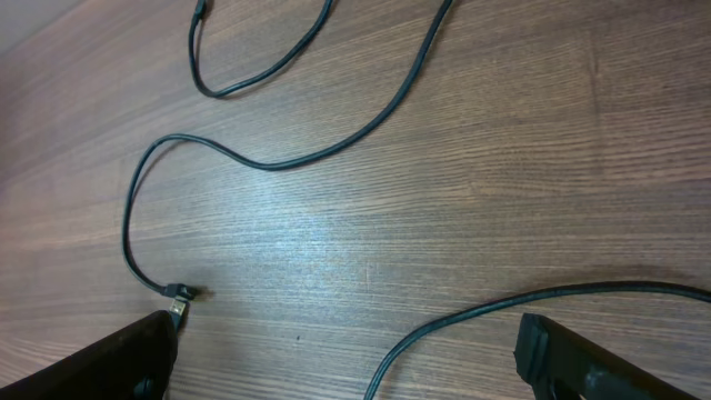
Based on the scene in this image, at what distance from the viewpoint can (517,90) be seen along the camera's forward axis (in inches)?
9.34

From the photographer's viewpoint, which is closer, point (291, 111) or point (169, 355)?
point (169, 355)

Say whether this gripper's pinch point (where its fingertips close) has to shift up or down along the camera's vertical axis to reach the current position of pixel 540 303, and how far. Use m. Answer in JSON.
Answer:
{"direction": "down", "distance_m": 0.027}

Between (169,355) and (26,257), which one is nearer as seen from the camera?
(169,355)

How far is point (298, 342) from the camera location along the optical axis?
0.282 metres

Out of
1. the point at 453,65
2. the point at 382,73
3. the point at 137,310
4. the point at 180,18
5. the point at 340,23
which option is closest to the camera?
the point at 453,65

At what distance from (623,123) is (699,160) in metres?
0.039

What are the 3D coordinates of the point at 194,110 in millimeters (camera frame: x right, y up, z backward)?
(-169, 96, -387)

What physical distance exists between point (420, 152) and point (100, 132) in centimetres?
43.7

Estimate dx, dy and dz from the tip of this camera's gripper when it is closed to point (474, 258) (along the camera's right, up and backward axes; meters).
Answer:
(0.080, -0.003, -0.138)

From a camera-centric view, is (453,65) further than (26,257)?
No

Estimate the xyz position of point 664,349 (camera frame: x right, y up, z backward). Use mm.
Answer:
(161, -77, -183)

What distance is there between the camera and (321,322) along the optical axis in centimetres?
27.6

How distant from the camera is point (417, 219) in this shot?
25.5 centimetres

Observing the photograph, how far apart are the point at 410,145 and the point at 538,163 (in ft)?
0.283

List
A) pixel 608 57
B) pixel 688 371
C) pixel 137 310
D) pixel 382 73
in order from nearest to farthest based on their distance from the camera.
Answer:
pixel 688 371
pixel 608 57
pixel 382 73
pixel 137 310

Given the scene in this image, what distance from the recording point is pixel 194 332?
1.099 feet

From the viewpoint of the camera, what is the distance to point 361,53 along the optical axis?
29.9 cm

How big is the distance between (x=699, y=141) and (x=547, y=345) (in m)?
0.187

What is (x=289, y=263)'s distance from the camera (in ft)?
0.979

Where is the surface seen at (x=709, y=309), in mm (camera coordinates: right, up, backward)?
(178, -55, -178)

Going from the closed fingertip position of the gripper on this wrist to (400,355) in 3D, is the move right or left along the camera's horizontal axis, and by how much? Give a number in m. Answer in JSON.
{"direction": "right", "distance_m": 0.033}

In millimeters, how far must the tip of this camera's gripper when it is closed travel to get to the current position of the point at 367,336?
175

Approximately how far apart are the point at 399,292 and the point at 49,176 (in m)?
0.549

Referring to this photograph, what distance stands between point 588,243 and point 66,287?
55.9 cm

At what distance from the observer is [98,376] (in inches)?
2.60

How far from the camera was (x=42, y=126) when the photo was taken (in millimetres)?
551
